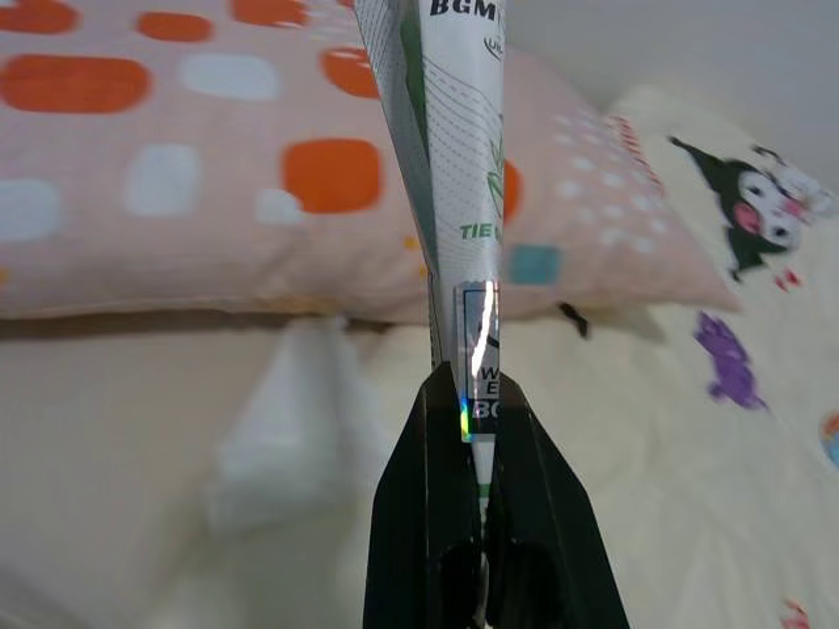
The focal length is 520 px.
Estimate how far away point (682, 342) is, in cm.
49.4
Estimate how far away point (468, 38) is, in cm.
7.8
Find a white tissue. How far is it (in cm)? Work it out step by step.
Position in the image: (307, 446)
Opposite edges: (224, 440), (375, 394)
Size in pixels = √((375 − 224)² + (440 − 394)²) = 158 px
Physical size ≈ 8.9 cm
Distance from the camera = focal length × physical size / size in pixels = 520 × 8.9 / 158 = 29.3 cm
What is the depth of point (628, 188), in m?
0.362
